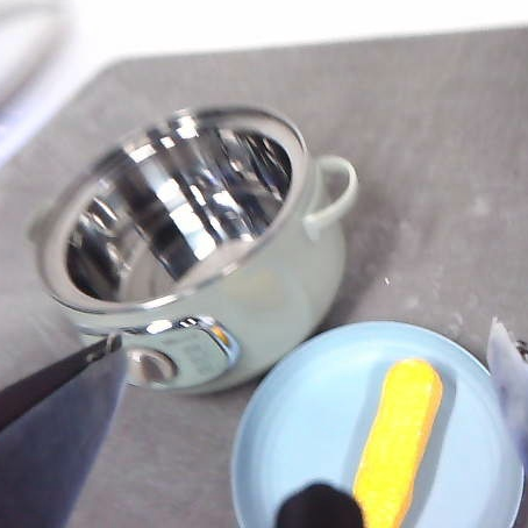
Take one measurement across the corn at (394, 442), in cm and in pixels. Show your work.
Real span ≈ 3.9 cm
Endpoints: (368, 435), (425, 452)
Span in the image = √((425 − 368)² + (452 − 435)²) = 59 px
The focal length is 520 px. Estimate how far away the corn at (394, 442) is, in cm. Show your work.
Depth = focal length × real span / span in the image = 520 × 3.9 / 59 = 34.4 cm
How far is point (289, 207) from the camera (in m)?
0.377
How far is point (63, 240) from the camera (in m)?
0.442
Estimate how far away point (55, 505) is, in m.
0.099
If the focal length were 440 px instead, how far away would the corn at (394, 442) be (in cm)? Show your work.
Depth = focal length × real span / span in the image = 440 × 3.9 / 59 = 29.1 cm
